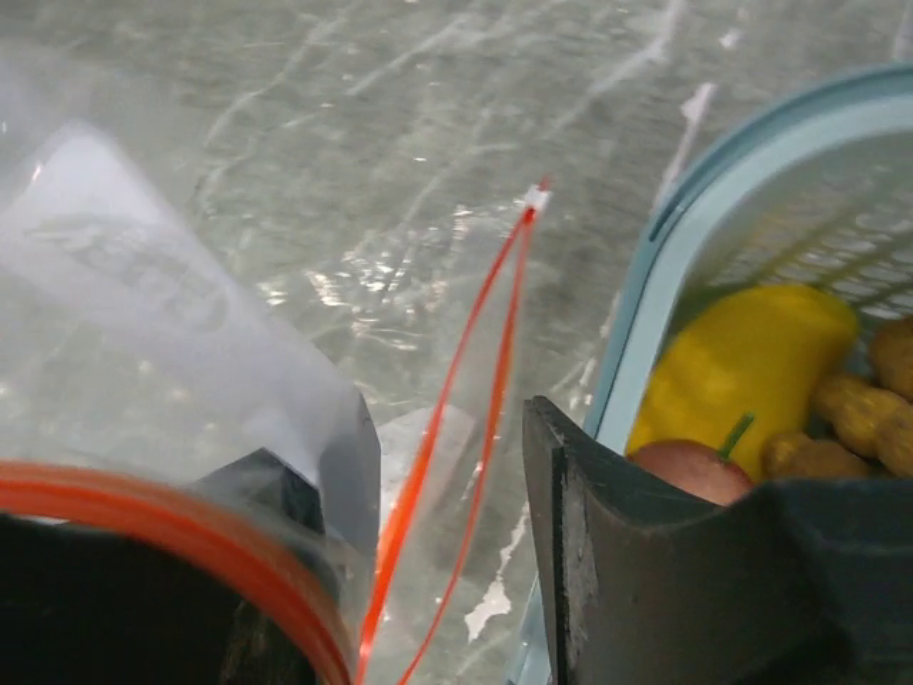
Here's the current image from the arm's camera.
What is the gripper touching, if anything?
A clear plastic zip bag
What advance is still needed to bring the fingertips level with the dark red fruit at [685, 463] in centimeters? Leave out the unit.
0.8
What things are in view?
In view are a clear plastic bag with an orange-red zip, a light blue basket, a large yellow fruit-like item, a reddish round item with a stem, several lumpy brown items, dark gripper fingers and a grey marbled surface.
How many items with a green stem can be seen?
There is one item with a green stem.
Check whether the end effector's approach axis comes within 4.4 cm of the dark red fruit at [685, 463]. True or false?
false
